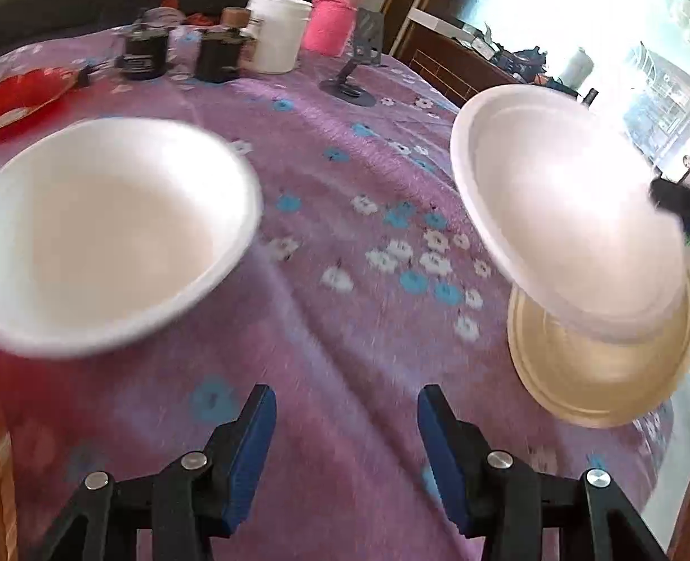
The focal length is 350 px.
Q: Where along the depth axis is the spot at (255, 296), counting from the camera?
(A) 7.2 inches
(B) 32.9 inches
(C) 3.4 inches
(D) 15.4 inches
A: A
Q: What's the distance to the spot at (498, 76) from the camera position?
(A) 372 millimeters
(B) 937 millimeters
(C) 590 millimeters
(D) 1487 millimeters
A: B
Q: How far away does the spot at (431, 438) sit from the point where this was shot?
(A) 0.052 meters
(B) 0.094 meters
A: B
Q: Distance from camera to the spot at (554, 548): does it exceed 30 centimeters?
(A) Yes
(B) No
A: B
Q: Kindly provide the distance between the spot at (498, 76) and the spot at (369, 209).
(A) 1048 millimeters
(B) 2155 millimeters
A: A
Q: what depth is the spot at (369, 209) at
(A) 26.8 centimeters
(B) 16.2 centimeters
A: A
